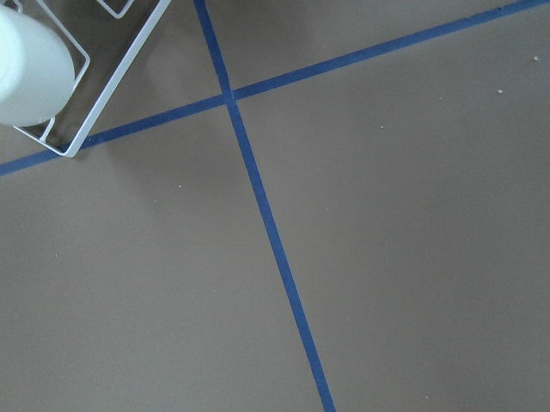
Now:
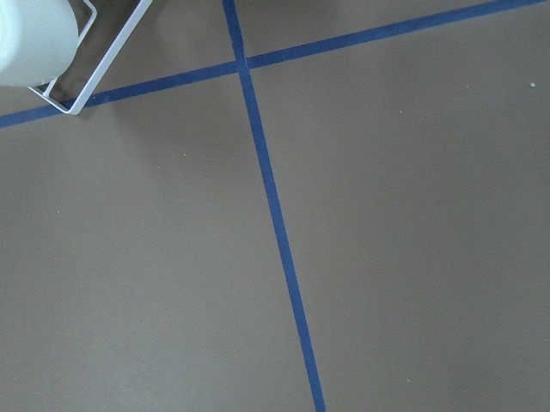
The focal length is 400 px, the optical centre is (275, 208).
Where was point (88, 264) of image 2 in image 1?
[89, 305]
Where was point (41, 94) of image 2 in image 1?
[38, 139]
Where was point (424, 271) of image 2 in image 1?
[427, 279]
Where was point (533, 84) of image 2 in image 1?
[500, 91]
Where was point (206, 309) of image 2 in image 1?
[211, 340]
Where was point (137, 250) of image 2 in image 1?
[137, 285]
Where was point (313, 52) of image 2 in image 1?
[293, 80]
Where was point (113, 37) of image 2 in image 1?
[105, 82]
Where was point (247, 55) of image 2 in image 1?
[232, 88]
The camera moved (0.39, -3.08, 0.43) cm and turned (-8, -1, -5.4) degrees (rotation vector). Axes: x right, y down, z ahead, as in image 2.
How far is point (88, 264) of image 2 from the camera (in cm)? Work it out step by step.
Same point in image 1: (89, 305)
Lens distortion: small
With the camera's turn undone = (89, 305) rotated by (8, 1, 5.4) degrees = (96, 230)
Parallax in y = 230 - 264 = -34 px
Pixels from centre = 230 - 208 = 22 px
Depth = (focal length * move down - pixels from centre * move ahead) / parallax = (400 * (-3.08) - 22 * 0.43) / (-34) = (-1232 - 9.46) / (-34) = -1241.46 / (-34) = 36.5 cm
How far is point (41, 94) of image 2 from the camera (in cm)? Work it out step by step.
Same point in image 1: (38, 139)
Lens distortion: small
With the camera's turn undone = (38, 139) rotated by (8, 1, 5.4) degrees = (49, 58)
Parallax in y = 58 - 94 = -36 px
Pixels from centre = 58 - 208 = -150 px
Depth = (focal length * move down - pixels from centre * move ahead) / parallax = (400 * (-3.08) - (-150) * 0.43) / (-36) = (-1232 - (-64.5)) / (-36) = -1167.5 / (-36) = 32.4 cm
